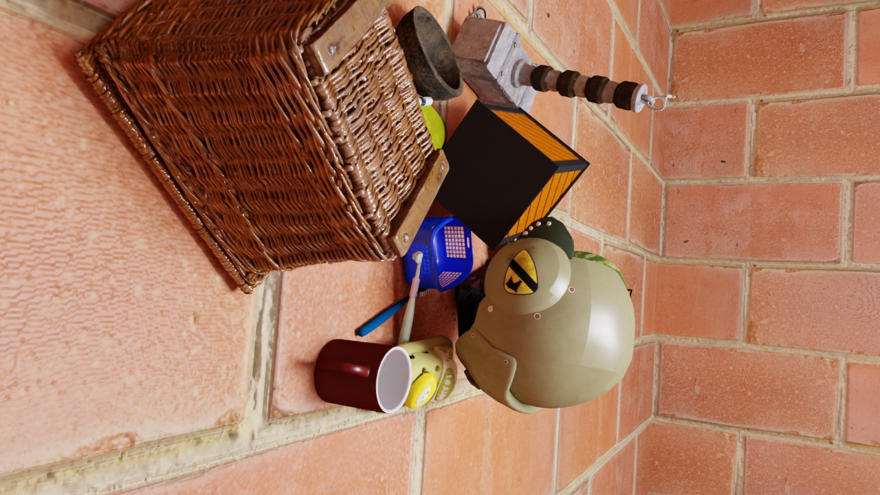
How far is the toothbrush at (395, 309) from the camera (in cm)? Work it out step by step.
Edge pixels: (356, 335), (422, 289)
Actual size parallel to the image plane ≈ 10.6 cm
Size in pixels = sqrt((422 - 356)^2 + (335 - 289)^2) = 80 px
Focal length ≈ 630 px
Distance = focal length * actual size / size in pixels = 630 * 10.6 / 80 = 83.5 cm
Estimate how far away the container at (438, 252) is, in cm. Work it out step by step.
Edge pixels: (440, 217), (440, 291)
Actual size parallel to the image plane ≈ 10.3 cm
Size in pixels = 291 - 217 = 74 px
Distance = focal length * actual size / size in pixels = 630 * 10.3 / 74 = 87.7 cm
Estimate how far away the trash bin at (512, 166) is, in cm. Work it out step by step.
Edge pixels: (451, 134), (549, 214)
Actual size parallel to the image plane ≈ 17.9 cm
Size in pixels = sqrt((549 - 451)^2 + (214 - 134)^2) = 127 px
Distance = focal length * actual size / size in pixels = 630 * 17.9 / 127 = 88.8 cm
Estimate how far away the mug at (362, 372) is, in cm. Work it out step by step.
Edge pixels: (314, 376), (410, 376)
Actual size parallel to the image plane ≈ 10.6 cm
Size in pixels = 410 - 314 = 96 px
Distance = focal length * actual size / size in pixels = 630 * 10.6 / 96 = 69.6 cm
